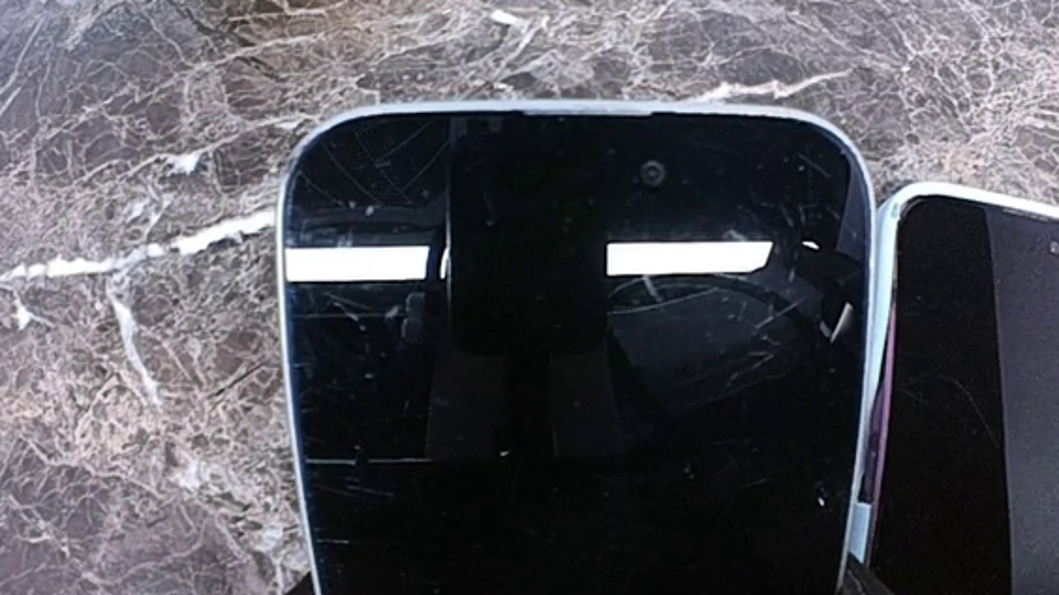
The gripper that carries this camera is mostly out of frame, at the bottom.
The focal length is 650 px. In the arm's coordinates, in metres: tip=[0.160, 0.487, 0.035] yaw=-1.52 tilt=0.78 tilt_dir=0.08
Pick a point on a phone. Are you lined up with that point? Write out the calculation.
Phone: pixel (1007, 466)
Where the gripper would land if lowered straight down: (586, 593)
Gap right in the picture ≈ 0.085 m
Gap up in the picture ≈ 0.015 m
Picture right, in the arm's axes = (cos(yaw), sin(yaw)) = (cos(-1.52), sin(-1.52)) = (0.051, -0.999)
Picture up, in the arm's axes = (-sin(yaw), cos(yaw)) = (0.999, 0.051)
Move = gap right * picture right + gap up * picture up = 0.085 * (0.051, -0.999) + 0.015 * (0.999, 0.051) = (0.019, -0.084) m
Target = tip + move = (0.160, 0.487) + (0.019, -0.084) = (0.179, 0.403) m
Length of the move = sqrt(0.019^2 + (-0.084)^2) = 0.086 m
Lined up (within 0.02 m)? 0.086 >= 0.02, so no
